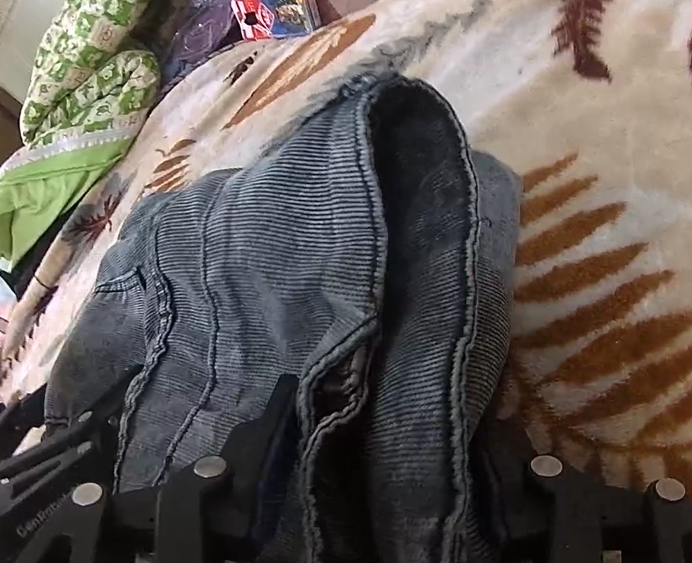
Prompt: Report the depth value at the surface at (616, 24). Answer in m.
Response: Estimated at 0.163 meters.

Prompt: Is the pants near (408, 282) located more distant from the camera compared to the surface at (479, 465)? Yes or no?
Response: yes

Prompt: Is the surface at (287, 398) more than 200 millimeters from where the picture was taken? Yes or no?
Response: no

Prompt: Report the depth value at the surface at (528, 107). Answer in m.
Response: It's about 0.174 meters away.

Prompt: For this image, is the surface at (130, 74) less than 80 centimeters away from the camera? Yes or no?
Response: yes

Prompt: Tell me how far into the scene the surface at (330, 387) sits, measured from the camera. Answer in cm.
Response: Around 10.9 centimeters.

